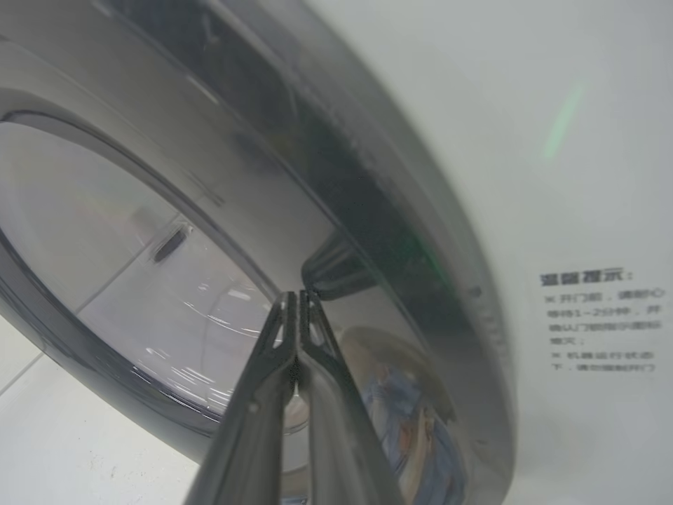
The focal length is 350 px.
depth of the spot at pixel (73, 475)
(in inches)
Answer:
approx. 33.5 in
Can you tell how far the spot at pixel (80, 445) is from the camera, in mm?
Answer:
approx. 948 mm
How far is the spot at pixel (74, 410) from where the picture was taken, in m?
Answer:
approx. 1.099 m
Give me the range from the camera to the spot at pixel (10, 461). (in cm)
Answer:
approx. 100.3 cm
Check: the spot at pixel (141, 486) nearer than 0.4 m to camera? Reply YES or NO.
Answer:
NO
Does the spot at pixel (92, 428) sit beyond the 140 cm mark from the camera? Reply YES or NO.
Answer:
NO
